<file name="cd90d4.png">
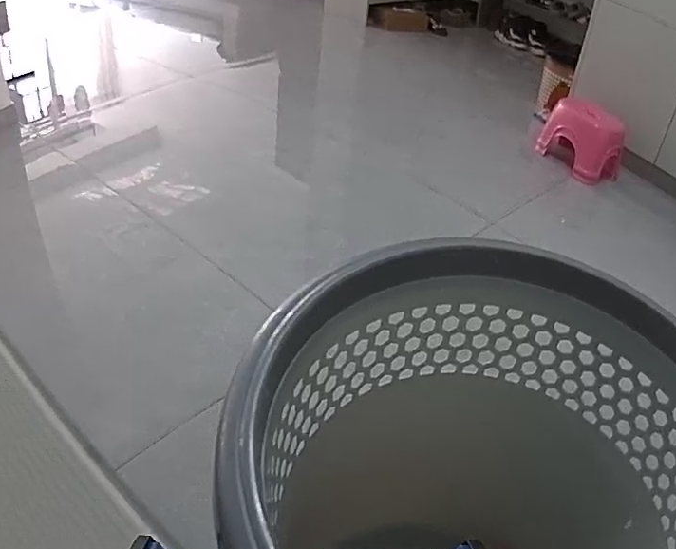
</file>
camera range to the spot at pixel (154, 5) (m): 3.55
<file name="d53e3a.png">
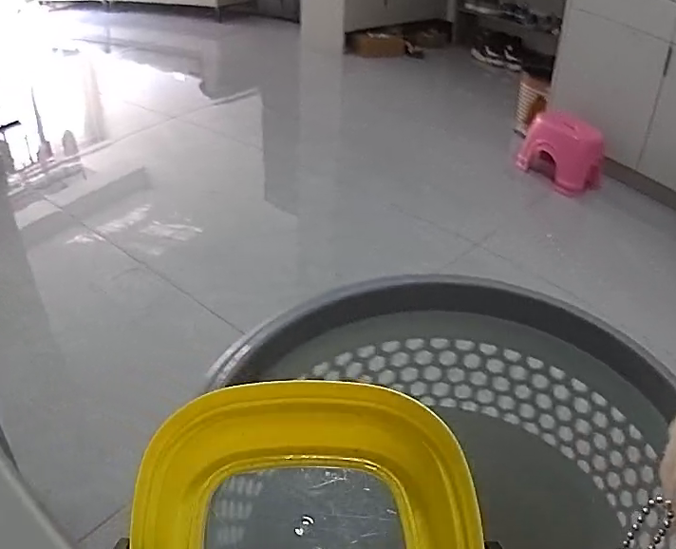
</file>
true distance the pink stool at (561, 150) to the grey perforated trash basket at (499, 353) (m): 1.94
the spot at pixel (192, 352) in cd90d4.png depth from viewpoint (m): 1.20
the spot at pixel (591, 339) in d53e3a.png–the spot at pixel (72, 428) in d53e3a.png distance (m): 1.10
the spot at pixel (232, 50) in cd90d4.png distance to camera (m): 2.78
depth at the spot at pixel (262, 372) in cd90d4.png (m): 0.22
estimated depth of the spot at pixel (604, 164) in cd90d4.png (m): 2.08
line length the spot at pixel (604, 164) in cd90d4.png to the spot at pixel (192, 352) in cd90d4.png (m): 1.72
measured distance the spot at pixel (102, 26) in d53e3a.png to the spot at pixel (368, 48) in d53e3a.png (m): 2.49
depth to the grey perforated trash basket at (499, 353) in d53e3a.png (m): 0.33
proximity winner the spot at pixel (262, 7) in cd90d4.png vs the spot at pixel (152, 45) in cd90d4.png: spot at pixel (152, 45) in cd90d4.png
